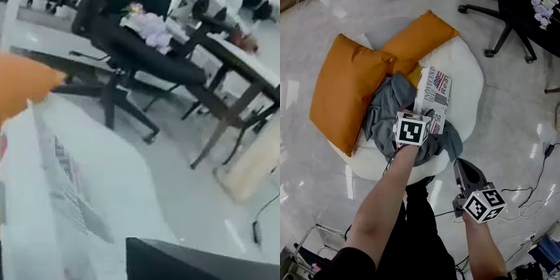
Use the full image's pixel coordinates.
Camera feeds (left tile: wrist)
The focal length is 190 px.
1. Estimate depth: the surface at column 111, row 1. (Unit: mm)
About 818 mm
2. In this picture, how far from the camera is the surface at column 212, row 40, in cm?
About 103.0 cm
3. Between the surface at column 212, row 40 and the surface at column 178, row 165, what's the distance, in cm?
About 70.8 cm
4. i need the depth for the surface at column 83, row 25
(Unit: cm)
About 67.3 cm
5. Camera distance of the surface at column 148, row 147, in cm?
About 109.3 cm
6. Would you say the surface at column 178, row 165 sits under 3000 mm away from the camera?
Yep
